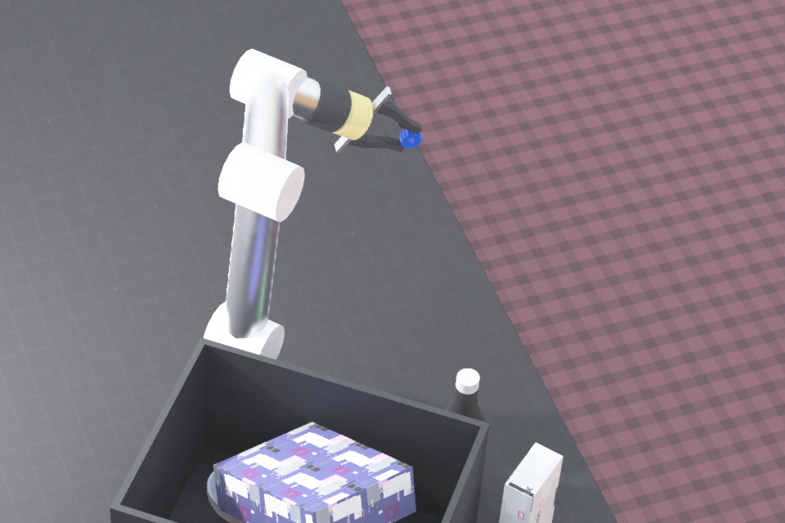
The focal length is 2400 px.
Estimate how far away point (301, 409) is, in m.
3.19
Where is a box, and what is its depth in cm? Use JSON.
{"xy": [314, 481], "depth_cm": 303.0}
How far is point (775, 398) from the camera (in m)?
4.60
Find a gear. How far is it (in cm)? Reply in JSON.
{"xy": [410, 139], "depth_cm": 357.9}
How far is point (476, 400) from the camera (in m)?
3.16
